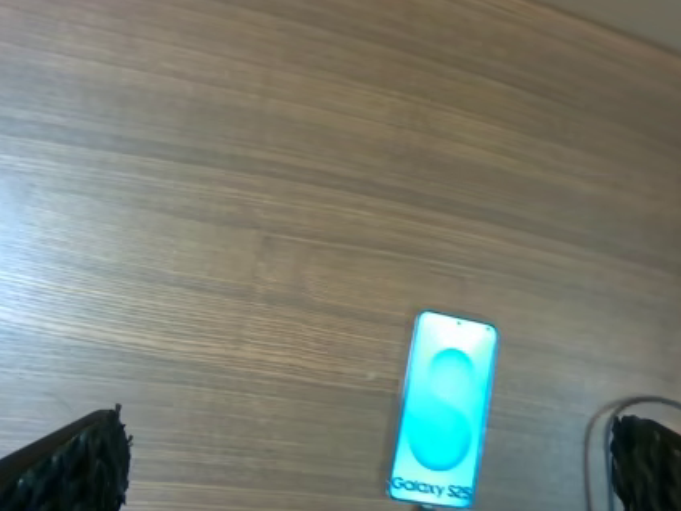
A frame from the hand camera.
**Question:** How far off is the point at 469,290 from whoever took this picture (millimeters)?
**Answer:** 434 millimeters

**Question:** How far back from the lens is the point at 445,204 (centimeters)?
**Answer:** 44.4 centimeters

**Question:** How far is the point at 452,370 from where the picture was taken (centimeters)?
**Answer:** 41.1 centimeters

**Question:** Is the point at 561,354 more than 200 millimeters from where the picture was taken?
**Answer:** yes

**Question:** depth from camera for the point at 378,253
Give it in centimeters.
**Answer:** 42.5 centimeters

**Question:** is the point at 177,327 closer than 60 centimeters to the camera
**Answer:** yes

